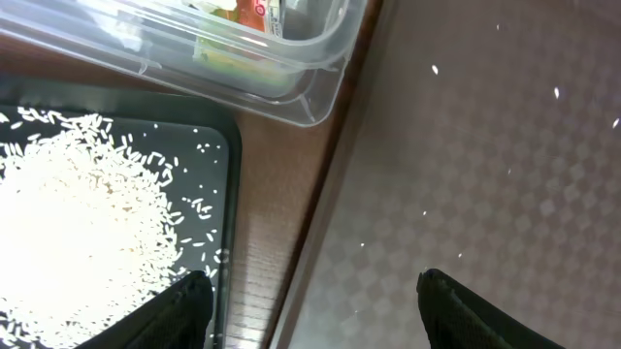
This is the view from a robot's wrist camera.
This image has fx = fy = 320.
Who's closer to the camera, the surface at <153, 266> or the surface at <498, 205>?
(A) the surface at <498, 205> (B) the surface at <153, 266>
B
How far is the surface at <15, 170> from where the picture was taken?
(A) 103 millimeters (B) 180 millimeters
B
Tell me the distance from the camera to the surface at <380, 239>.
(A) 219 millimeters (B) 433 millimeters (C) 856 millimeters
A
